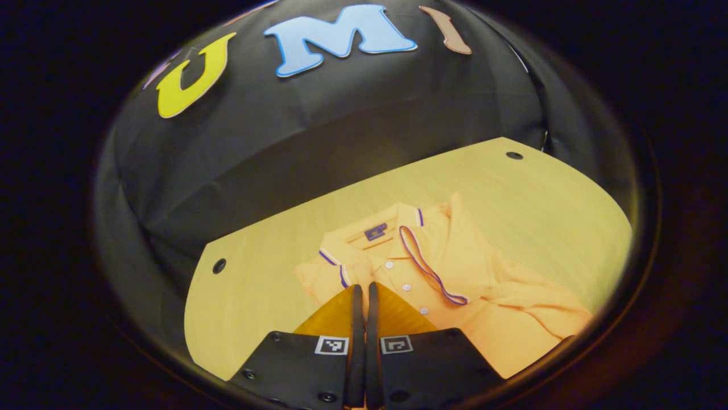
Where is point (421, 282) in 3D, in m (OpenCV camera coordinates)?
(0.074, 0.107, 0.208)

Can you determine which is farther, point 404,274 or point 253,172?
point 253,172

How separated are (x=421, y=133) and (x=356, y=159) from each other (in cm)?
22.1

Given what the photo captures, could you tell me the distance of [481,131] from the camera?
52.7 centimetres

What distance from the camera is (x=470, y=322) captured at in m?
0.14

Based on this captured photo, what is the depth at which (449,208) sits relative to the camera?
0.27 m

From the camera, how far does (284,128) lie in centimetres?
39.5

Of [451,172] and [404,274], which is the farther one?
[451,172]

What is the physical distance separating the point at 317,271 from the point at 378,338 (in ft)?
0.68

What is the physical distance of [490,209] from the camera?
0.28 metres

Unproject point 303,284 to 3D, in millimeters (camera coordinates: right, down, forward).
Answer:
(-96, 136, 254)

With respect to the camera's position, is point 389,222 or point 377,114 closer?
point 389,222

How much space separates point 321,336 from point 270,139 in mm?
486

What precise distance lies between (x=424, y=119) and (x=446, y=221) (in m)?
0.39

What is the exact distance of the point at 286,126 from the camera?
39.3cm

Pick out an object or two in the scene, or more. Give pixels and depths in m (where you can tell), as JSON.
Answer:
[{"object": "orange polo shirt", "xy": [455, 267], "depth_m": 0.193}, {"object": "wooden table", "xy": [528, 193]}]

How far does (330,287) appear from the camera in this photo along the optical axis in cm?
22.6

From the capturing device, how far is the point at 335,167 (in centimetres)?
49.1
